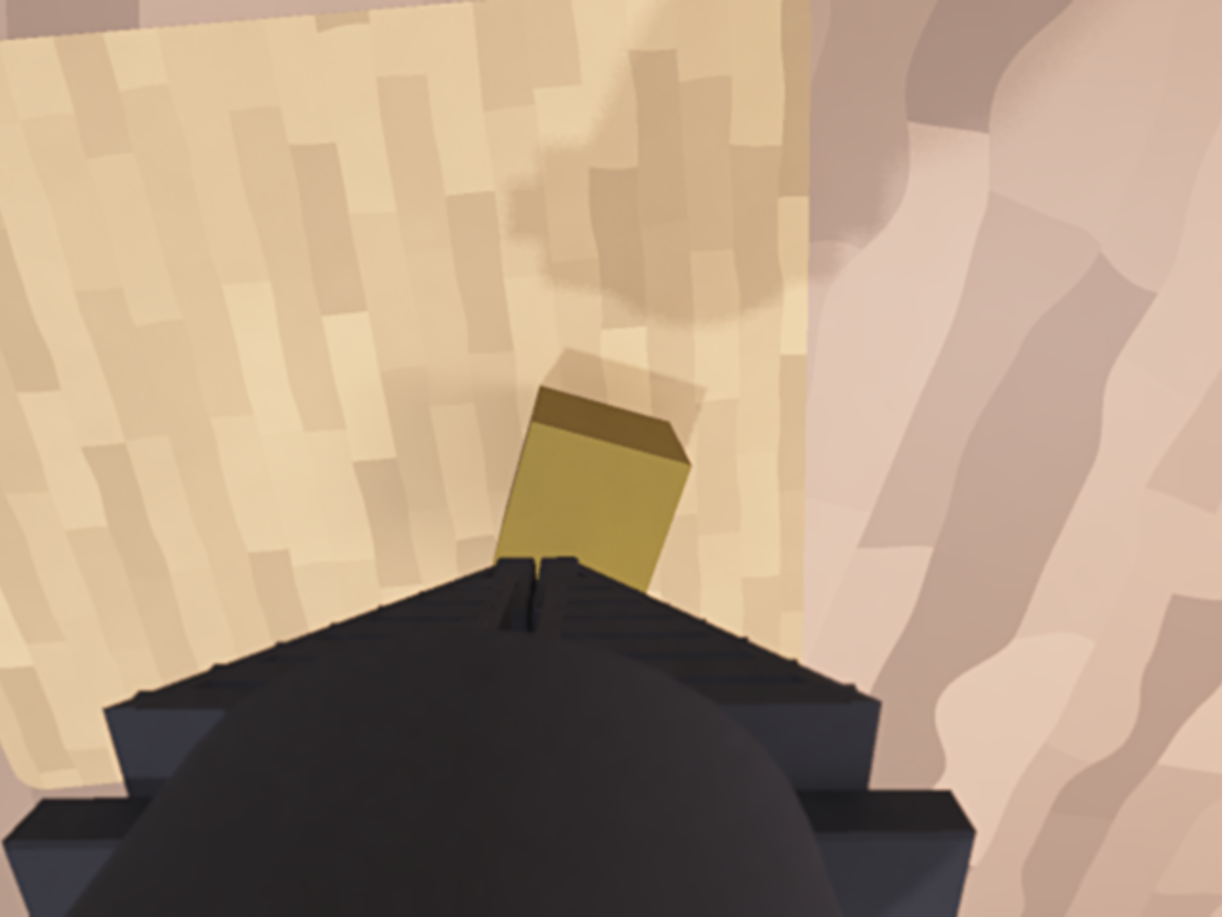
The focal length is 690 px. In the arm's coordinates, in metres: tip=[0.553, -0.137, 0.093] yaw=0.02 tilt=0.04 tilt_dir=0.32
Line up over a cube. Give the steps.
Cube: at (594, 488)
Spot straight below the gripper: (552, 438)
Error right in the image ≈ 0.013 m
Error up in the image ≈ -0.016 m
Image right, in the arm's axes = (cos(yaw), sin(yaw)) = (cos(0.02), sin(0.02)) = (1.000, 0.020)
Image up, in the arm's axes = (-sin(yaw), cos(yaw)) = (-0.020, 1.000)
Move = error right * image right + error up * image up = 0.013 * (1.000, 0.020) + (-0.016) * (-0.020, 1.000) = (0.013, -0.016) m
New position = tip + move = (0.553, -0.137) + (0.013, -0.016) = (0.566, -0.153) m
Length of the move = sqrt(0.013^2 + (-0.016)^2) = 0.021 m
Lined up already (within 0.02 m)? 0.021 >= 0.02, so no
